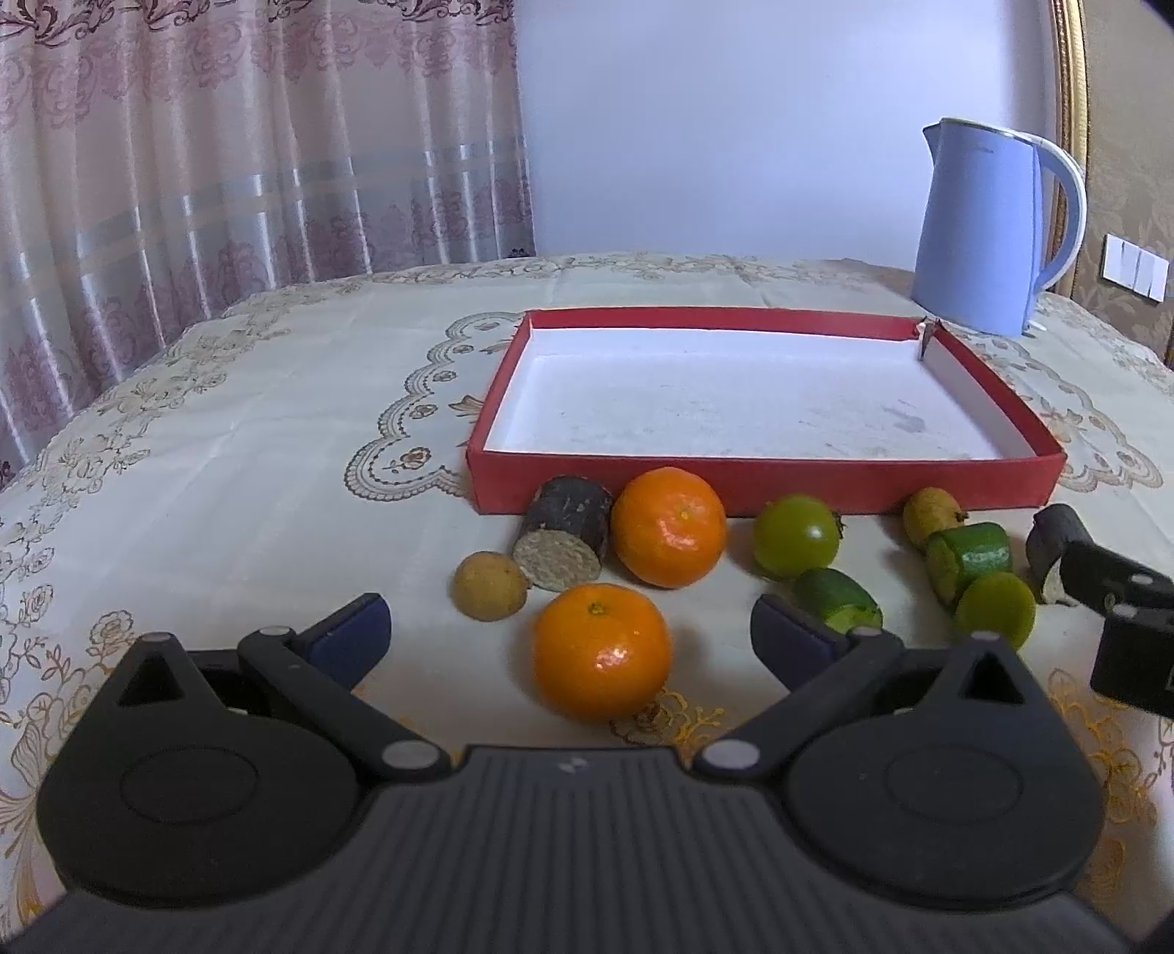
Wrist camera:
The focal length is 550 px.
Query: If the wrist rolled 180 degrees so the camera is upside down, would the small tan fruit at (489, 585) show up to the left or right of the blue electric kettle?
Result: right
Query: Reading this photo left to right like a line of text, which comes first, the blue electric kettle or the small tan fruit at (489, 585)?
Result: the small tan fruit
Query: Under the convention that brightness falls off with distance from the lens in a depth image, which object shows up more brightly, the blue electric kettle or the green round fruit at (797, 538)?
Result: the green round fruit
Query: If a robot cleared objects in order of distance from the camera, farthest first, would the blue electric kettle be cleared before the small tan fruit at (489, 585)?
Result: yes
